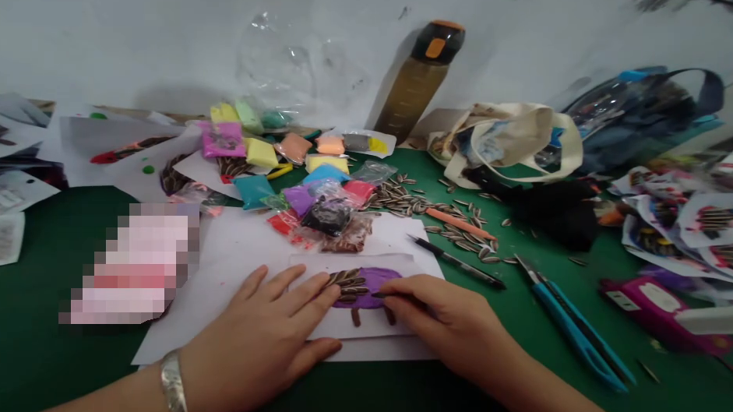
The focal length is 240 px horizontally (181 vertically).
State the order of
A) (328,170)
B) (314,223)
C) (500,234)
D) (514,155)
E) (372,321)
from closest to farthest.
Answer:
1. (372,321)
2. (314,223)
3. (328,170)
4. (500,234)
5. (514,155)

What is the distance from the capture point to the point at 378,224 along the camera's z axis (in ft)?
1.117

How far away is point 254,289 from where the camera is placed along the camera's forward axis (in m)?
0.208

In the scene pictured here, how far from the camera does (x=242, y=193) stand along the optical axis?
293 mm

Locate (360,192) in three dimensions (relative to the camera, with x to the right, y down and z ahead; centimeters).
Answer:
(-1.1, -2.5, 35.1)

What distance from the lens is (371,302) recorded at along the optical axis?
254mm

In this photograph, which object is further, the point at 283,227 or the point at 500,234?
the point at 500,234

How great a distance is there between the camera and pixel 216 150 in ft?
1.006

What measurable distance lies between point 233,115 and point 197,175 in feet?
0.502

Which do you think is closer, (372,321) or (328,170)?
(372,321)

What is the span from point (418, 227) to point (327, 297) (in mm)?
186

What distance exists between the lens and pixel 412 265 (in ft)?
0.999

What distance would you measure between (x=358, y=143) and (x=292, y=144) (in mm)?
127

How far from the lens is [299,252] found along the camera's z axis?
0.276 metres

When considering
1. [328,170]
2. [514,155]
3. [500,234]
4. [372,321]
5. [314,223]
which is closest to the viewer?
[372,321]

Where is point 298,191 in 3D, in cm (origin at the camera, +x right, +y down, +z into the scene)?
(-9.0, -2.5, 30.8)

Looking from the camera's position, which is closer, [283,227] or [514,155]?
[283,227]

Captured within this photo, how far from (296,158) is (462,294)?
316mm

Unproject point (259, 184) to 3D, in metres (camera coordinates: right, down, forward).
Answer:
(-0.147, -0.039, 0.311)

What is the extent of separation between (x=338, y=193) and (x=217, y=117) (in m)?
0.260

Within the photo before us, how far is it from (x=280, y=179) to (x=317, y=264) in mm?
193

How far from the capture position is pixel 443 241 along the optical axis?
0.357 m

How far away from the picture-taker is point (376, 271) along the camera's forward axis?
0.284m
